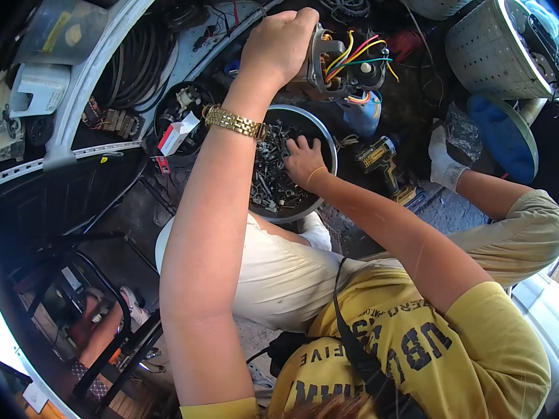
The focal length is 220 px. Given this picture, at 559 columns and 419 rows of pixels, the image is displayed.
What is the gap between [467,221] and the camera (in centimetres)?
55.6

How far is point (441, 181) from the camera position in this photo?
435 mm

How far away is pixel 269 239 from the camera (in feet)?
0.938

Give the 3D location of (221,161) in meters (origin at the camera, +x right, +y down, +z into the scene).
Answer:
(-0.045, -0.037, 0.161)

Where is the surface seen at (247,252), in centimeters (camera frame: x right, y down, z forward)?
(-3.9, 5.2, 25.4)

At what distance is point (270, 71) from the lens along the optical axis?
0.491ft

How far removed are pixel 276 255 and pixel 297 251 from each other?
5.4 cm

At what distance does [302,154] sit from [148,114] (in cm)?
53.2

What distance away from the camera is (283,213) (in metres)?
0.588

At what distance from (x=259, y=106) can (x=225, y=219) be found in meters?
0.097

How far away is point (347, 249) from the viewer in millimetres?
672

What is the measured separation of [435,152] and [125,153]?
94.7cm

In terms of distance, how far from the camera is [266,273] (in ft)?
0.883

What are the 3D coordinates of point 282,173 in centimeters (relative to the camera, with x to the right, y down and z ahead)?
(0.7, -8.9, 52.9)

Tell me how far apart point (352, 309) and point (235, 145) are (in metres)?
0.275

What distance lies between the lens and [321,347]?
20.6 cm

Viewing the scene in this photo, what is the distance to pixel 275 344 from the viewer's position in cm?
40.1

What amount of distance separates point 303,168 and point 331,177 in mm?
65
